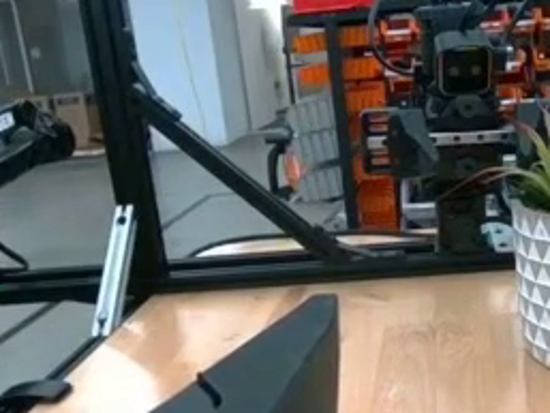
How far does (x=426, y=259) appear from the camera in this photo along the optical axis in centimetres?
74.1

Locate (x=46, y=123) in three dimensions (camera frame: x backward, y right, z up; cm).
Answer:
(-98.4, -30.0, 11.2)

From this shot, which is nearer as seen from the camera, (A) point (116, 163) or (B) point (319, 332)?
(B) point (319, 332)

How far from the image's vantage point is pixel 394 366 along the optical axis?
0.550 metres

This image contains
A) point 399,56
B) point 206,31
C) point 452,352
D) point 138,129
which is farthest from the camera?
point 206,31

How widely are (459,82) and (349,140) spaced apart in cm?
213.0

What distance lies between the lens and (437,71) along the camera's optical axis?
0.595 m

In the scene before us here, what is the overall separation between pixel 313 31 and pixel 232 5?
9.169ft

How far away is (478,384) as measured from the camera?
0.501 metres

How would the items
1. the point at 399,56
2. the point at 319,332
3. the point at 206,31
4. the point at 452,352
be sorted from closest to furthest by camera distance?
1. the point at 319,332
2. the point at 452,352
3. the point at 399,56
4. the point at 206,31

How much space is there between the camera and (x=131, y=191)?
79.3 cm

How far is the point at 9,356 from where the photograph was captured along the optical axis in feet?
9.571

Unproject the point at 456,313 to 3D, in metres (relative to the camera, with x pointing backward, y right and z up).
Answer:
(-0.633, 0.172, -0.101)

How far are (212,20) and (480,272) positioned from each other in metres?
4.821

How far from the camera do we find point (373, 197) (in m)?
2.708

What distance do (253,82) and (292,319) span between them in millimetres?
5447

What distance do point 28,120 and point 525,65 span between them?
1598mm

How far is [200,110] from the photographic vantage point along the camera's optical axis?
17.400ft

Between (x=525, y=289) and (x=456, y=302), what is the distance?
150 millimetres

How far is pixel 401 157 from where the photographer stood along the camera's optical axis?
1.905 ft

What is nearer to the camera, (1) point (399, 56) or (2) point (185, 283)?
(2) point (185, 283)

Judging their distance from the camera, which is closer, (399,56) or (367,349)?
(367,349)

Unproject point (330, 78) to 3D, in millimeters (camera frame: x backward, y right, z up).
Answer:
(-2665, 224, 495)
